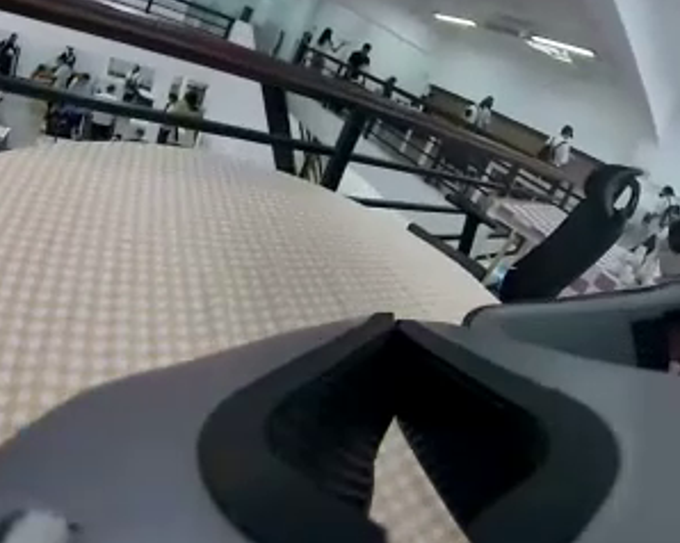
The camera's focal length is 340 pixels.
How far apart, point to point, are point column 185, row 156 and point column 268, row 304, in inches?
Approx. 17.9 inches
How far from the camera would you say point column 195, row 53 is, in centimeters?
Approx. 76.3 centimeters
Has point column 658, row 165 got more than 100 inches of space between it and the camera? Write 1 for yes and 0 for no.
1
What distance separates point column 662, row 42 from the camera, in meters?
Approx. 2.293 meters
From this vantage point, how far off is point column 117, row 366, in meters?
Approx. 0.337 meters
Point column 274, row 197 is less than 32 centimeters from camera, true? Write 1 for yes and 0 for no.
0
